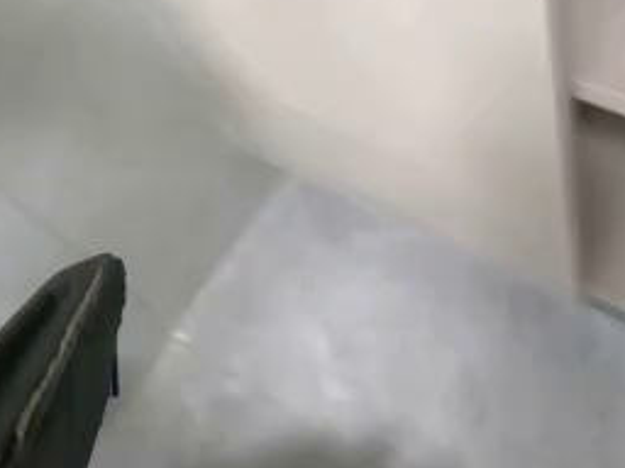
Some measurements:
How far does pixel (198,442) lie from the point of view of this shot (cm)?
91.1 centimeters

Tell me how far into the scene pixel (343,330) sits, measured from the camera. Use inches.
35.6 inches

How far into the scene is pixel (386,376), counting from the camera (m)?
0.861 meters

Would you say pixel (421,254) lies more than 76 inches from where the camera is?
no

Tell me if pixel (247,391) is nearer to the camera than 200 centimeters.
yes

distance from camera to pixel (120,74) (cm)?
77.3 centimeters

